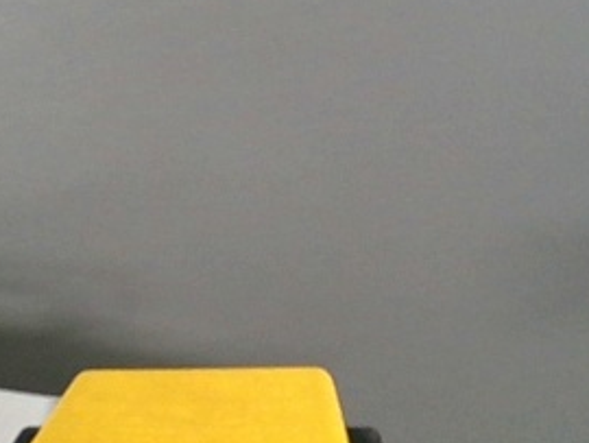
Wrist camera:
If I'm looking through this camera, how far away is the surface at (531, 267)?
Maybe 51.7cm.
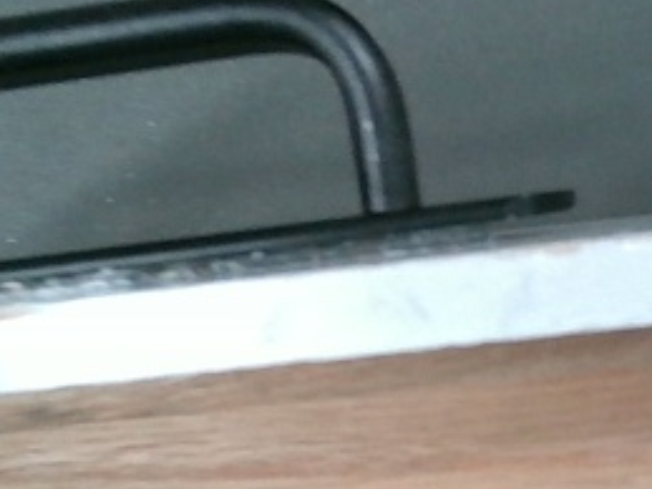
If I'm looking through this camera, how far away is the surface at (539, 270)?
Maybe 9.2cm.
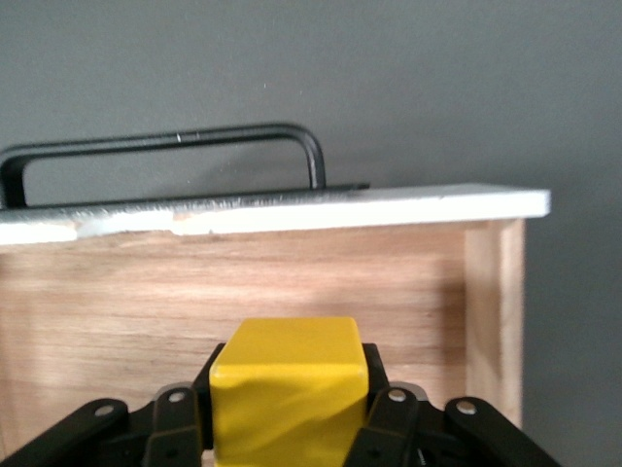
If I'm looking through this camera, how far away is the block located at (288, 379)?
Maybe 11.4cm.
